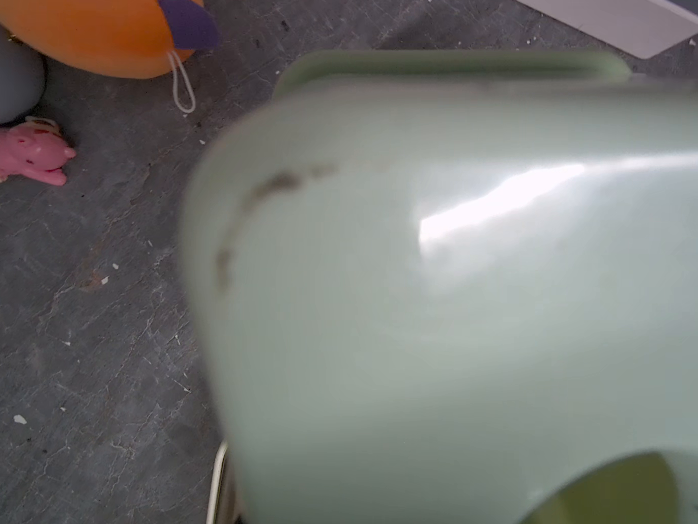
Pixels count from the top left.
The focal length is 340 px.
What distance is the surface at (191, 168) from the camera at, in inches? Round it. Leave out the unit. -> 12
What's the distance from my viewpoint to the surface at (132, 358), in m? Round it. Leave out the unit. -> 0.31
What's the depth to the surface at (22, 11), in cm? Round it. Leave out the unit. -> 21
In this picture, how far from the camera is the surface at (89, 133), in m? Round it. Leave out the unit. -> 0.30
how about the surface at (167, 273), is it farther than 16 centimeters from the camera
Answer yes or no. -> Yes.
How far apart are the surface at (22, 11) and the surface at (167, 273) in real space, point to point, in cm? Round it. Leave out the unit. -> 18
